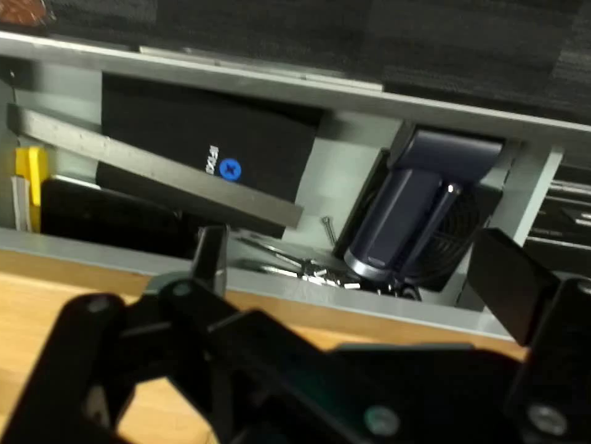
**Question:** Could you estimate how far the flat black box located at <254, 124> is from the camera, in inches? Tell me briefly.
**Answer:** Estimated at 17.0 inches.

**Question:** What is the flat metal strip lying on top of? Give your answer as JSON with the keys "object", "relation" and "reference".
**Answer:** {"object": "flat metal strip", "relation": "on", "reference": "black flat item with a blue round logo"}

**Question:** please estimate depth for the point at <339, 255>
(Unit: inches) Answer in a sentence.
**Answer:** I'd estimate 19.7 inches.

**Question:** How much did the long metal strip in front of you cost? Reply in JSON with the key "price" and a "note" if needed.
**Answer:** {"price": null, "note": "I can't tell what it cost from the photo."}

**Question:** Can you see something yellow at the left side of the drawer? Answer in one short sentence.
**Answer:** Yes, there is something yellow at the left side of the drawer.

